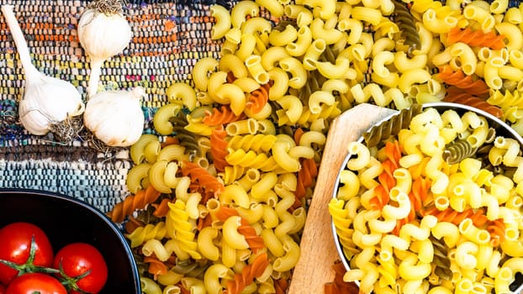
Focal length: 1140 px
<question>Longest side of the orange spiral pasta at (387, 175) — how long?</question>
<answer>~1.7 in</answer>
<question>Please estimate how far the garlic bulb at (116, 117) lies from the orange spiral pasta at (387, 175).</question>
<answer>~6.9 in</answer>
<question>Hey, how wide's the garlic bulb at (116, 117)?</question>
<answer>~1.5 in</answer>
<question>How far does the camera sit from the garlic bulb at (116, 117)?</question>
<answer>~28.8 in</answer>
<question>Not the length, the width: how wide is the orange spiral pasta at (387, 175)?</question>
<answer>~0.4 in</answer>
